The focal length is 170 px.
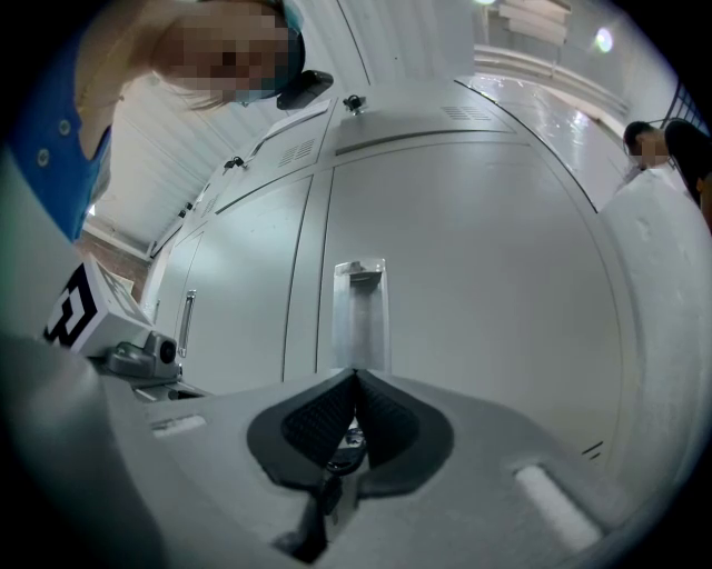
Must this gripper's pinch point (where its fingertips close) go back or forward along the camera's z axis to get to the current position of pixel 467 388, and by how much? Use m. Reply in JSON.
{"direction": "back", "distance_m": 0.024}

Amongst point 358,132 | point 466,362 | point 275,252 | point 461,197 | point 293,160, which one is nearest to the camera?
point 466,362

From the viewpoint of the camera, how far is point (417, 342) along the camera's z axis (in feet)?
0.331

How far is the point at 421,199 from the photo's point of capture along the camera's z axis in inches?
5.27

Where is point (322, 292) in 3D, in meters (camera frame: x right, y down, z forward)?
(-0.028, 0.007, 0.134)

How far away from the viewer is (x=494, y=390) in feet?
0.249

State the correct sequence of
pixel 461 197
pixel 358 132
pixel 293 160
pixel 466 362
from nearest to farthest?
1. pixel 466 362
2. pixel 461 197
3. pixel 358 132
4. pixel 293 160

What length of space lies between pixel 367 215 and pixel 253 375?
0.182 meters

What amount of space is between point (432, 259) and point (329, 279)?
3.18 inches

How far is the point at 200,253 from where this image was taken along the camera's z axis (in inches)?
9.81

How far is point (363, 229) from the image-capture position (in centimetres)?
14.2

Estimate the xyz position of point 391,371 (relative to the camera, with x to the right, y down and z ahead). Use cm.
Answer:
(2.2, 5.6, 10.0)

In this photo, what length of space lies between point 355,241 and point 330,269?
31 millimetres

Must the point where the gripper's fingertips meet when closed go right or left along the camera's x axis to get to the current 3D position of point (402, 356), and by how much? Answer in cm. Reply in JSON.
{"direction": "right", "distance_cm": 3.6}

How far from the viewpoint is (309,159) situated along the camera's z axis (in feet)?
0.721

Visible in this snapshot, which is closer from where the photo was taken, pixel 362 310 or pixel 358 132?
pixel 362 310

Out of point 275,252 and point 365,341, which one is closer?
point 365,341

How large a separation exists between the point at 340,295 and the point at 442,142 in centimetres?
21.0

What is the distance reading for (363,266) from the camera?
12.9 centimetres

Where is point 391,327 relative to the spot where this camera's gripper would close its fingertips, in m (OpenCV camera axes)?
(0.030, -0.024, 0.003)

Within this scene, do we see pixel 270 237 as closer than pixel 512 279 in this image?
No

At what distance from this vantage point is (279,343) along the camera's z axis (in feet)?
0.433

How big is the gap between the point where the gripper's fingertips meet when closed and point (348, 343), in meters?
0.013

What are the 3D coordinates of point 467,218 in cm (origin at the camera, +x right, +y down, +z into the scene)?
(8.9, -5.3, 11.5)

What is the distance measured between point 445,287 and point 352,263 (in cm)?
7.2

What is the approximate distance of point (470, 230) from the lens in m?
0.112

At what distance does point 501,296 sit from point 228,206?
426mm
